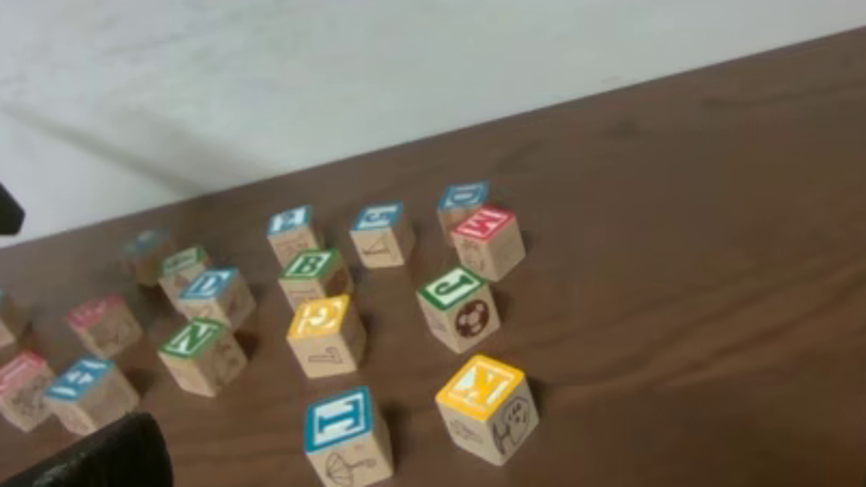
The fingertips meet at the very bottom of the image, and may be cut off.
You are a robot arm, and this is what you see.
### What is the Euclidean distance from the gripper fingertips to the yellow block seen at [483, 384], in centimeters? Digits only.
21.0

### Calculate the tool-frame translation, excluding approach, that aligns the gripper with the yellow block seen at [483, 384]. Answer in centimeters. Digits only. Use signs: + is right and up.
-1.2, -11.9

